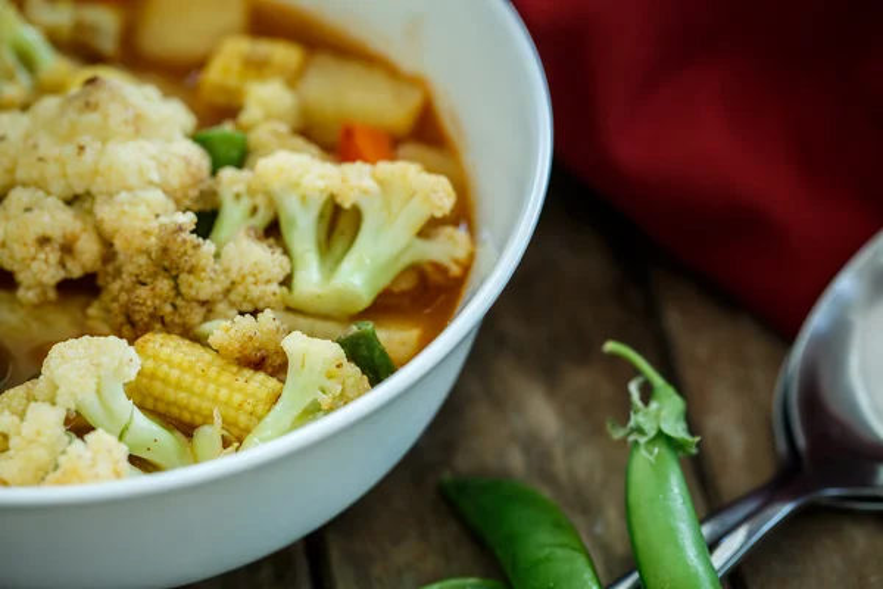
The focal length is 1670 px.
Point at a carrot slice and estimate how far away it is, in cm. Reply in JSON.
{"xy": [364, 143], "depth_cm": 42.3}
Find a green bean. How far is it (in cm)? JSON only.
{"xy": [367, 352], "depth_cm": 37.0}
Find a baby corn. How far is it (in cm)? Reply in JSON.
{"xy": [199, 385], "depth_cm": 35.7}
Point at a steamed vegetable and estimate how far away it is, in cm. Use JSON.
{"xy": [365, 245], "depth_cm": 39.0}
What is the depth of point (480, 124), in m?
0.429
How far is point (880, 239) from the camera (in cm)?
43.8
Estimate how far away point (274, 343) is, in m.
0.368
